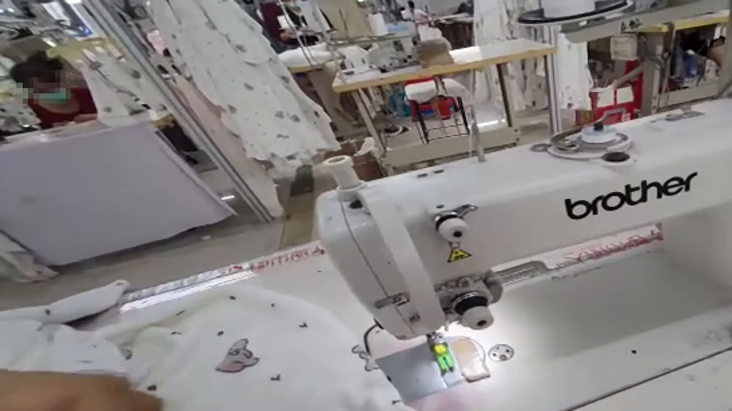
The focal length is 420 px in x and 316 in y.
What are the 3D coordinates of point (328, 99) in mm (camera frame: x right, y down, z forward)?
(-242, -1097, 3637)

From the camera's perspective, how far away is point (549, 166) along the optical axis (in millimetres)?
239

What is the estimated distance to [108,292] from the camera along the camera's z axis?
26.82 inches

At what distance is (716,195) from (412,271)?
0.210 meters

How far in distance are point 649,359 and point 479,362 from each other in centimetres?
14.4

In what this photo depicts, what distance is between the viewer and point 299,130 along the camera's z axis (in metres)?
2.445

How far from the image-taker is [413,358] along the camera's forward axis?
370 millimetres

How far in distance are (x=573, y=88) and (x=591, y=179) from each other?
8.665 ft

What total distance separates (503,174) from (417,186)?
0.055 meters

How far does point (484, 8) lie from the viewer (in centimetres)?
252.8

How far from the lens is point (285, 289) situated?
0.537 metres

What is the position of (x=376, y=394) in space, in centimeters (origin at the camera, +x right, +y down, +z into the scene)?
(0.8, 20.6, 33.9)

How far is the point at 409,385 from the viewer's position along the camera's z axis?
0.342 metres

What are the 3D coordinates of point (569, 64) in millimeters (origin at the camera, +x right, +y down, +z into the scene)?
(1168, -1094, 2300)

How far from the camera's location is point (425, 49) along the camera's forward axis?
2.133 metres

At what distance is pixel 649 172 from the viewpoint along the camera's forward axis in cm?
21.7

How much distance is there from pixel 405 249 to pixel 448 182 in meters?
0.063
